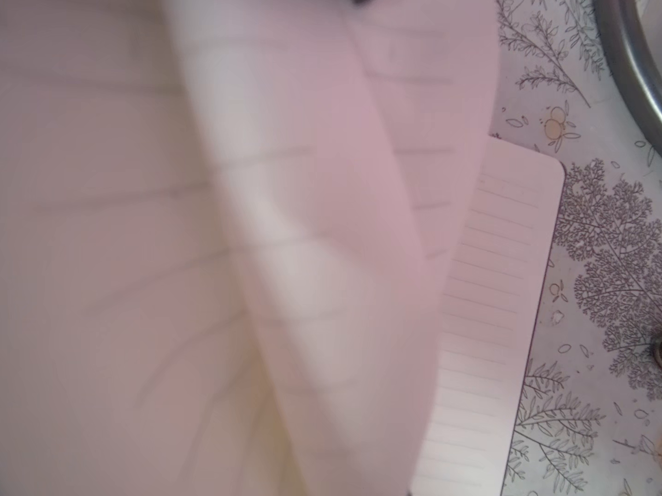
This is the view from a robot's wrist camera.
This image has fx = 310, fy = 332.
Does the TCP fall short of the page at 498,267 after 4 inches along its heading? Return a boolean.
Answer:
false
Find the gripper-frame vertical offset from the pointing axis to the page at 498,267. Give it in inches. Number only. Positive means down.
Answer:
-0.3
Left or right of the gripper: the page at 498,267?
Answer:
right
